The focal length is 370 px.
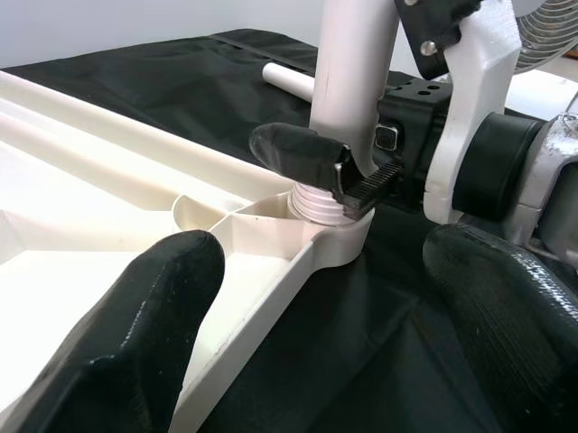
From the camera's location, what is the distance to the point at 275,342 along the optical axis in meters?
0.18

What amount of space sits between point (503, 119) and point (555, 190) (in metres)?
0.03

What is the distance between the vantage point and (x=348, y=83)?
0.542 feet

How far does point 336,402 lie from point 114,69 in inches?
18.34

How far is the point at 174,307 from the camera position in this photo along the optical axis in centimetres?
6.9

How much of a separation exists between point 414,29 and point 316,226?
0.337ft

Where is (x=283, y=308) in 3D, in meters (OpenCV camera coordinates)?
(-0.005, 0.047, 0.186)

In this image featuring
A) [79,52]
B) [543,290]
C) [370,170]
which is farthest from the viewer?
[79,52]

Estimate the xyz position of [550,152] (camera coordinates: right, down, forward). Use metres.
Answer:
(0.093, -0.023, 0.131)

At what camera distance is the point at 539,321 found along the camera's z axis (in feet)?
0.20

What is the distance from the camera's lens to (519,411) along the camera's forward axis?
6.4 cm

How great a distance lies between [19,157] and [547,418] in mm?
334

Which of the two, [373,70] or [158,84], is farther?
[158,84]

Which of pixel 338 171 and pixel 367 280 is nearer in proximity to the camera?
pixel 338 171

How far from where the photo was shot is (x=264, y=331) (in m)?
0.17

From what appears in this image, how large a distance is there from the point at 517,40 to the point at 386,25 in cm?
5.1

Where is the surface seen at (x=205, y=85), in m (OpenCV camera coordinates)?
(-0.103, -0.154, 0.425)

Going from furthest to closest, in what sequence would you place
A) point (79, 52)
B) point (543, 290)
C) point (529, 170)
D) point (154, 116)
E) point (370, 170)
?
1. point (79, 52)
2. point (154, 116)
3. point (370, 170)
4. point (529, 170)
5. point (543, 290)

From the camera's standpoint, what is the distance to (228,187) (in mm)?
236

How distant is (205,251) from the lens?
0.289 feet

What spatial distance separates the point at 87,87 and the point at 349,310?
0.39m

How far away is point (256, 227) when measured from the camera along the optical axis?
20.4cm

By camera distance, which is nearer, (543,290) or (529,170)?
(543,290)
